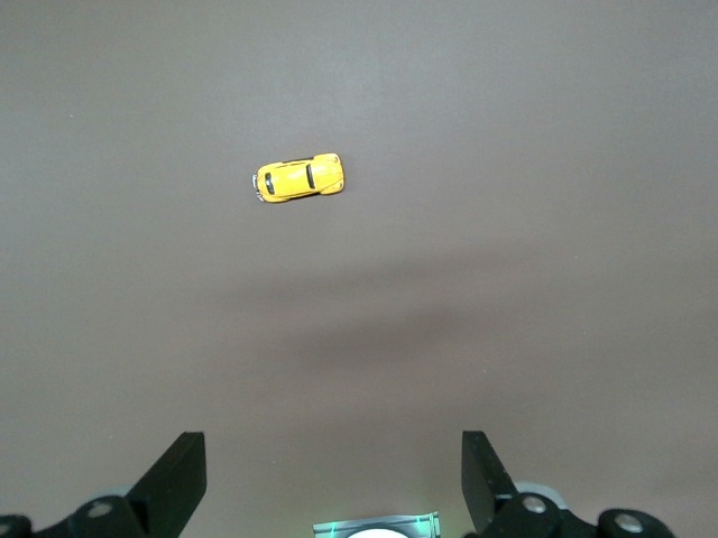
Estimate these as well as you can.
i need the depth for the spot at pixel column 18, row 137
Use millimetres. The depth is 526 mm.
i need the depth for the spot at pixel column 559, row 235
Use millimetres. The depth is 560 mm.
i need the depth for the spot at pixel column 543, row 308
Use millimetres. The depth is 584 mm.
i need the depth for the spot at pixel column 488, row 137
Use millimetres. The depth is 530 mm.
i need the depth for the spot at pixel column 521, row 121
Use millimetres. The depth is 526 mm.
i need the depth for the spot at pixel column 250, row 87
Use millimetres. The depth is 515 mm.
